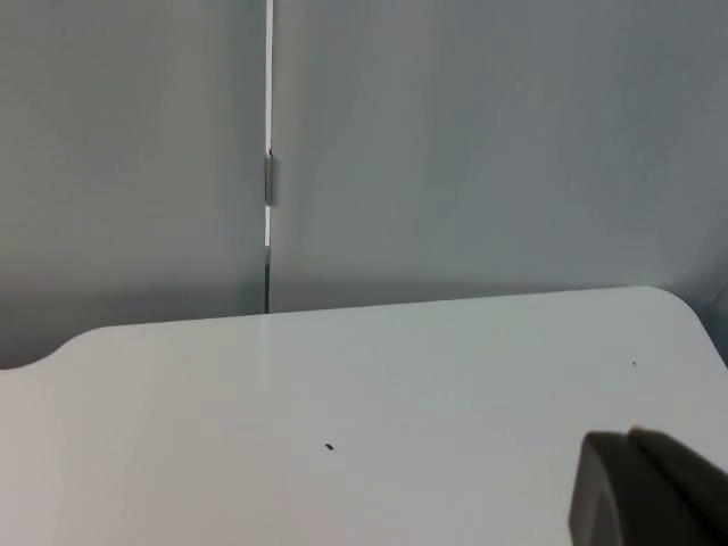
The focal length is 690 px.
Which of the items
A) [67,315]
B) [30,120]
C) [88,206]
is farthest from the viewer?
[67,315]

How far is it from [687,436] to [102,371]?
0.425 metres

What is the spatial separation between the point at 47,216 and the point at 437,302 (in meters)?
0.295

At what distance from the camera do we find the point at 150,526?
1.409 feet

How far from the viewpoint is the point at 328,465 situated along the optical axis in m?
0.466

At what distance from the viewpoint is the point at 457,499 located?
46.2cm

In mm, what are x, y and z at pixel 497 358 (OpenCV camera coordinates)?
(105, 51, 538)

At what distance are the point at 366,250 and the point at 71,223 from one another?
8.37 inches

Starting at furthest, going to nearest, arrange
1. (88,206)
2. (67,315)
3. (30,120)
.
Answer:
(67,315) > (88,206) > (30,120)

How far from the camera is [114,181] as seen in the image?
0.453 m

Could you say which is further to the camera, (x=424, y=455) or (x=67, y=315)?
(x=67, y=315)

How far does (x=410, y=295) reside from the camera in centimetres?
59.2

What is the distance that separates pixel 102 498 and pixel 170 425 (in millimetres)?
61

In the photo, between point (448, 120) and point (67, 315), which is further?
point (67, 315)

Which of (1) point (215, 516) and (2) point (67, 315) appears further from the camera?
(2) point (67, 315)

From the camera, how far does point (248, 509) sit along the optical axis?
0.442 m

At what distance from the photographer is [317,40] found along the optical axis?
393 mm

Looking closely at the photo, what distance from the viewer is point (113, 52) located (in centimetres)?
38.3

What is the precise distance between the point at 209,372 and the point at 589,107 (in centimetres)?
31.7

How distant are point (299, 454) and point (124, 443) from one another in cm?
11.5

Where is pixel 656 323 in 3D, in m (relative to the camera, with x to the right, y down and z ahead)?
(0.244, 0.026, 0.581)

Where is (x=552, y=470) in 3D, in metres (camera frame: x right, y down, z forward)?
(0.131, 0.123, 0.484)

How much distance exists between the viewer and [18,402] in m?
0.470
